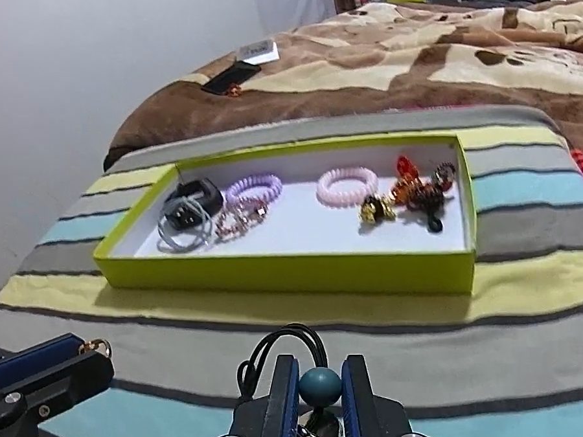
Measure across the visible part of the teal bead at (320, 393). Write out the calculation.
Real span ≈ 1.3 cm
Endpoints: (320, 367), (320, 408)
Span in pixels = 408 - 367 = 41 px
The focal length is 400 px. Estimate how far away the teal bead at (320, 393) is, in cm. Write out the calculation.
Depth = focal length · real span / span in pixels = 400 · 1.3 / 41 = 12.7 cm
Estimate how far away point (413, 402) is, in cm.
18.0
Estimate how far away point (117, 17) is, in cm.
128.1
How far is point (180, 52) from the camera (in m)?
1.589
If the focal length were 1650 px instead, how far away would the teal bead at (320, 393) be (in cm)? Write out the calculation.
Depth = focal length · real span / span in pixels = 1650 · 1.3 / 41 = 52.3 cm
